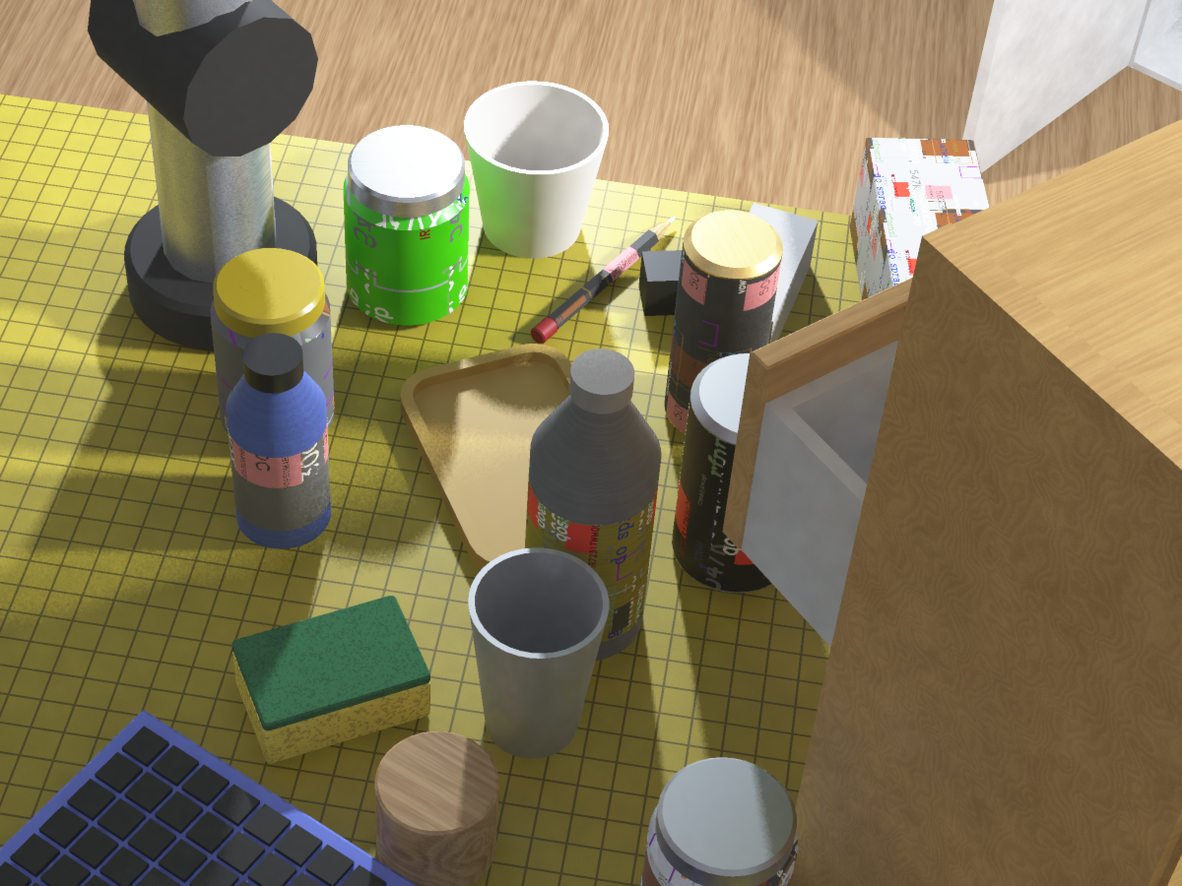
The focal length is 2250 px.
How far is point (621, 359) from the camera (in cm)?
105.4
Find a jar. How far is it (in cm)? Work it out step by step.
Position in the image: (406, 225)
Edges: (406, 126), (406, 324)
Size in the image = 324 - 126 = 198 px
Actual size ≈ 11.4 cm
Depth = focal length · actual size / size in the image = 2250 · 11.4 / 198 = 129.5 cm
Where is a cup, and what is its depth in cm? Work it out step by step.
Position in the image: (539, 621)
Edges: (477, 661), (599, 643)
Size in the image = √((599 - 477)² + (661 - 643)²) = 123 px
Actual size ≈ 5.9 cm
Depth = focal length · actual size / size in the image = 2250 · 5.9 / 123 = 107.9 cm
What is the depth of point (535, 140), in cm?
137.7
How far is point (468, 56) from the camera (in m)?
2.662
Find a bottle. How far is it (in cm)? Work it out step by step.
Position in the image: (279, 446)
Edges: (230, 443), (327, 438)
Size in the image = √((327 - 230)² + (443 - 438)²) = 97 px
Actual size ≈ 5.0 cm
Depth = focal length · actual size / size in the image = 2250 · 5.0 / 97 = 116.0 cm
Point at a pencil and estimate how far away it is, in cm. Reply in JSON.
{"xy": [598, 284], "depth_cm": 133.8}
